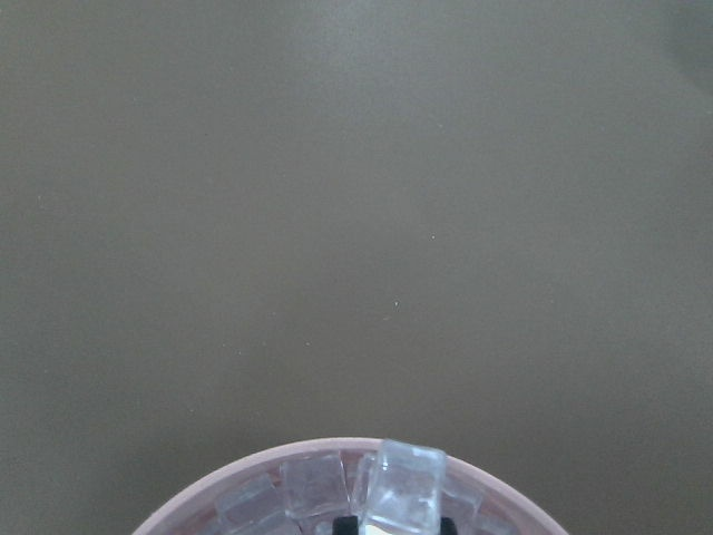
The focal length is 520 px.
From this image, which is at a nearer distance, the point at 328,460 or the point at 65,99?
the point at 328,460

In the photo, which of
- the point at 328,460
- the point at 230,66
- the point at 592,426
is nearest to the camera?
the point at 328,460

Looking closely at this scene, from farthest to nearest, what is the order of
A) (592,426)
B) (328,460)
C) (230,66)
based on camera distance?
(230,66) → (592,426) → (328,460)

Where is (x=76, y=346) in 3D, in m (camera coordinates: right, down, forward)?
(-0.152, 0.041, 0.281)

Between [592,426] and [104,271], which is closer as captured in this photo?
[592,426]

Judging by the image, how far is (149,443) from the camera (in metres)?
0.27

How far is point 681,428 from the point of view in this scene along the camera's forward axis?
25.9 cm

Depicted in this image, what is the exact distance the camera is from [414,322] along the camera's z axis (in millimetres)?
276

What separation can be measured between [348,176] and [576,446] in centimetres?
18.5

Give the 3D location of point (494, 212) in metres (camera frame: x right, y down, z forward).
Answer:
(0.075, -0.032, 0.285)

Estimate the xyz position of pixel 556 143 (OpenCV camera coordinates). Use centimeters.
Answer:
(11.2, -7.2, 29.1)

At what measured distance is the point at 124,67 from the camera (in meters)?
0.31

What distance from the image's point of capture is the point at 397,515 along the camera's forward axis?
6.38 inches

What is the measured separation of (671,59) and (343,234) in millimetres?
215

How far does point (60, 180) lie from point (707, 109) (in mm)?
372

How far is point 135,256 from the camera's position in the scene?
11.40 inches

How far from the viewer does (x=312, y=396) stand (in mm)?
270

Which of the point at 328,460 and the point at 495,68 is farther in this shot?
the point at 495,68

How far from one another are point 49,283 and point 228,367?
113 mm

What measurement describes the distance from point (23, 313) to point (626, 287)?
32.8 cm

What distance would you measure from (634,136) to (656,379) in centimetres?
13.3

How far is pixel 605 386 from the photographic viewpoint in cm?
26.5

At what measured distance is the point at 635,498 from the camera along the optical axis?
0.833 feet
